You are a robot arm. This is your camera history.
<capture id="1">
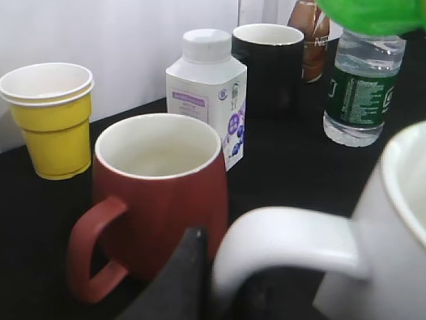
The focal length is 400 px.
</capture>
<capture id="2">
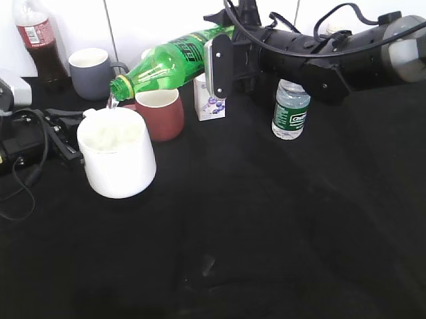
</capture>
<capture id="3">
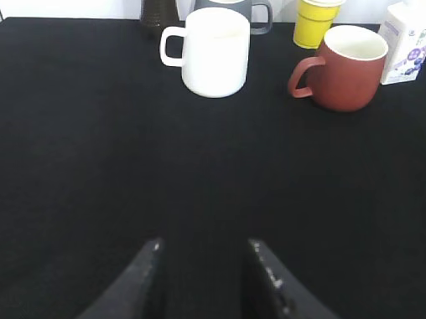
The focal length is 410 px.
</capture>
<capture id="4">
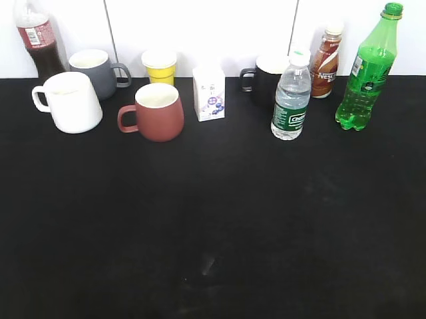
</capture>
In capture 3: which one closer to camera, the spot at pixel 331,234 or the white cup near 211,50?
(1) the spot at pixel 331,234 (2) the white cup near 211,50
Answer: 1
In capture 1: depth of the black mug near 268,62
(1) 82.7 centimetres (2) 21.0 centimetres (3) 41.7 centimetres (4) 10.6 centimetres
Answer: 3
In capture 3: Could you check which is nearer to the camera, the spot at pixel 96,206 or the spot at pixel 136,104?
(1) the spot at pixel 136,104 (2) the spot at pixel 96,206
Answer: 2
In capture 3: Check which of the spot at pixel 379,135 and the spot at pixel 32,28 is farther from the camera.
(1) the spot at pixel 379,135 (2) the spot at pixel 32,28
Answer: 2
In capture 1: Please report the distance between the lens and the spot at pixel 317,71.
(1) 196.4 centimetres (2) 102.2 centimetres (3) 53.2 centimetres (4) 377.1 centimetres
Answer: 3
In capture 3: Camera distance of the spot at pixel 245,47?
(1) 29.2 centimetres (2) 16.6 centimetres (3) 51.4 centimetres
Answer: 3
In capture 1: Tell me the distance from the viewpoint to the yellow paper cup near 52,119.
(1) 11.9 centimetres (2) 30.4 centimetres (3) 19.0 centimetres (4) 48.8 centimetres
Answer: 2
